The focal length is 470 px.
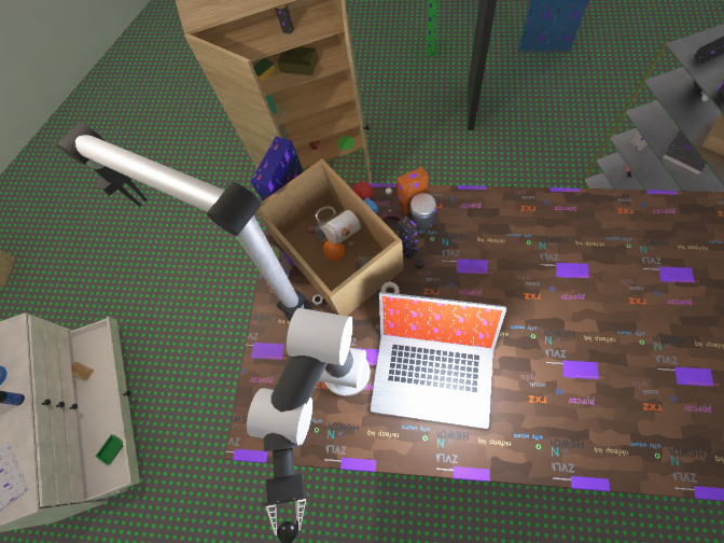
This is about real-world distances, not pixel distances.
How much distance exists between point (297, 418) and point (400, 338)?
498mm

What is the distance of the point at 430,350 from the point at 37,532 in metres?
2.119

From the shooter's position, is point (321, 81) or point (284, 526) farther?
point (321, 81)

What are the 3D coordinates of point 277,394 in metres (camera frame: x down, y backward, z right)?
(0.271, -1.031, -0.185)

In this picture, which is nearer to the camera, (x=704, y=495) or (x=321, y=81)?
(x=704, y=495)

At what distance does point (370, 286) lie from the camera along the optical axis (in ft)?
4.682

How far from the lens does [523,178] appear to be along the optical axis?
8.635ft

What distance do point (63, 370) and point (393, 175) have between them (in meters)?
1.954

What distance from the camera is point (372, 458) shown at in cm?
132.1

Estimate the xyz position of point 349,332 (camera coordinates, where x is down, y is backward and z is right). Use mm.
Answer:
(135, -1037, -27)

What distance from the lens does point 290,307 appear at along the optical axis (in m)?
1.384

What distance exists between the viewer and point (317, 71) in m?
2.246

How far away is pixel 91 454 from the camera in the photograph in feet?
7.284

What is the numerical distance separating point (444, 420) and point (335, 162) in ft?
6.169

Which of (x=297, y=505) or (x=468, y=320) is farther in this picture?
(x=468, y=320)

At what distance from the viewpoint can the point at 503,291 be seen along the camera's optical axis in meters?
1.461

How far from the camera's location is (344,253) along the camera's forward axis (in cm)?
153.5
